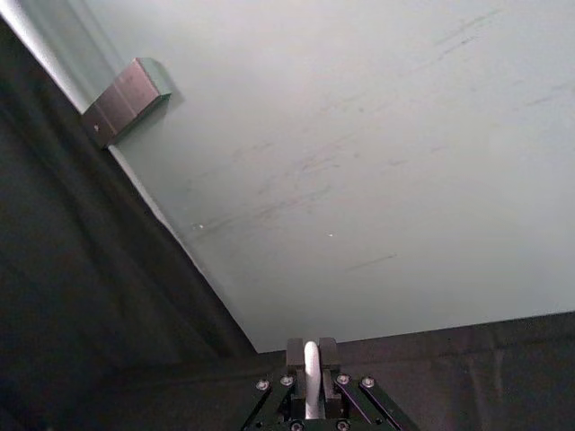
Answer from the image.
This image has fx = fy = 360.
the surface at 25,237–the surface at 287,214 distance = 59 centimetres
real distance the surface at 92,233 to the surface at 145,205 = 14 centimetres
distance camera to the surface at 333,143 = 68 centimetres
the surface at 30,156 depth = 80 centimetres
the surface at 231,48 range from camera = 67 centimetres
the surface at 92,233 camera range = 86 centimetres
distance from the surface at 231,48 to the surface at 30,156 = 53 centimetres
